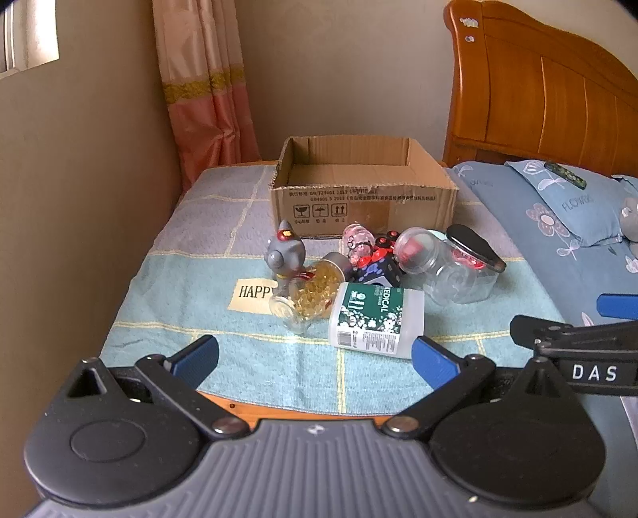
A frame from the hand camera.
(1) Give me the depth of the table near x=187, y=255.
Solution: 15.2 in or so.
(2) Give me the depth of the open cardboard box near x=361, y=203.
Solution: 14.6 in or so.
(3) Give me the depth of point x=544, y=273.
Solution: 19.3 in or so.
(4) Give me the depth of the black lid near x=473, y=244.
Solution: 12.2 in or so.
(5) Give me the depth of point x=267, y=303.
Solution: 12.8 in or so.
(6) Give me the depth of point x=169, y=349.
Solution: 10.8 in or so.
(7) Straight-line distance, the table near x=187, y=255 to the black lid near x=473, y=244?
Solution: Roughly 14.5 in in a straight line.
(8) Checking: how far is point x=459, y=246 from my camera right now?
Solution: Maybe 12.3 in.
